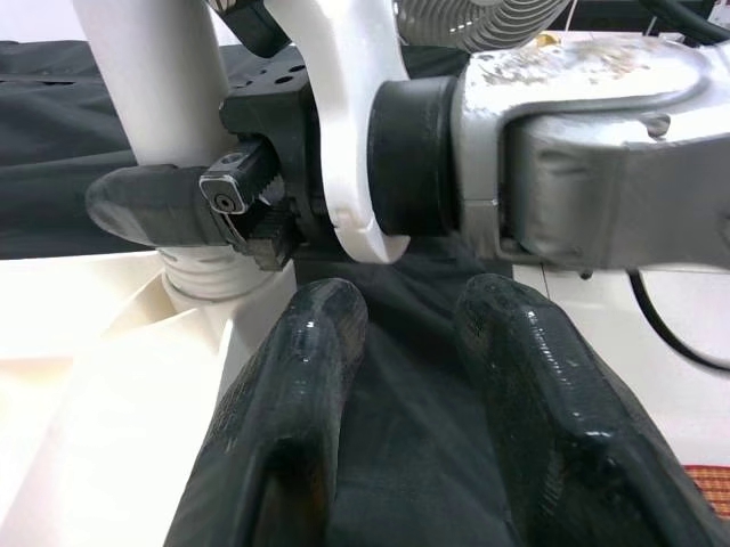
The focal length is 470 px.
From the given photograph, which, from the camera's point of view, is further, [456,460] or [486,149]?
[456,460]

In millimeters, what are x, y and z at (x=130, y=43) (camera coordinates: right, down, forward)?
(-72, -69, 138)

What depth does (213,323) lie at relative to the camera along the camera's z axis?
19.0 centimetres

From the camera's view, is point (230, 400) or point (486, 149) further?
point (486, 149)

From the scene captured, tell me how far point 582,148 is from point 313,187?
0.067 metres

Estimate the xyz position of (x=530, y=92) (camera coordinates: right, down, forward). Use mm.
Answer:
(34, -39, 99)

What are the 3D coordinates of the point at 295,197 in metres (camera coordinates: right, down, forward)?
(-0.021, -0.021, 0.130)

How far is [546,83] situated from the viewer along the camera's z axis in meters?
0.100

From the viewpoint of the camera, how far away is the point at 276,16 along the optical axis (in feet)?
0.337

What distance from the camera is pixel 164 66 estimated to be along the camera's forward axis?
14.1cm

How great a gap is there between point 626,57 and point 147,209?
0.135 meters

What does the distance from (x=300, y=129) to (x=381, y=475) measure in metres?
0.126

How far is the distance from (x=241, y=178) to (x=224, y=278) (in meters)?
0.075

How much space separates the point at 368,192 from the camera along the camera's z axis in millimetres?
118

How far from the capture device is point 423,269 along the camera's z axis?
24.8 cm

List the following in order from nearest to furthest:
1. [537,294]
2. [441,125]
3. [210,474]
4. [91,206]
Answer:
[210,474], [537,294], [441,125], [91,206]

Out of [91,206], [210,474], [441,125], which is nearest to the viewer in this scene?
[210,474]

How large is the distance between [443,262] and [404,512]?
0.422ft

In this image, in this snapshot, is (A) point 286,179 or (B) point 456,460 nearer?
(A) point 286,179

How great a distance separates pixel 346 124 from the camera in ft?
0.358

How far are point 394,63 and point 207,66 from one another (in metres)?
0.062

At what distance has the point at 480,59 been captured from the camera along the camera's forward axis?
11.1 centimetres

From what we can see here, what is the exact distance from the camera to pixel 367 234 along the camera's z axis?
0.121m
